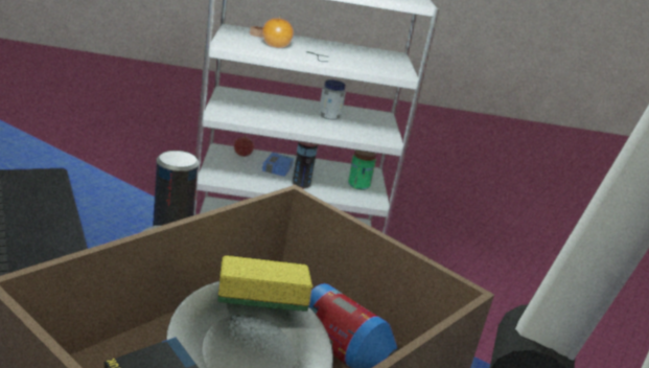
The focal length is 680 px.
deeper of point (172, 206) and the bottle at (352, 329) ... point (172, 206)
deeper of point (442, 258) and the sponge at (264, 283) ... point (442, 258)
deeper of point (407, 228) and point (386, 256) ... point (407, 228)
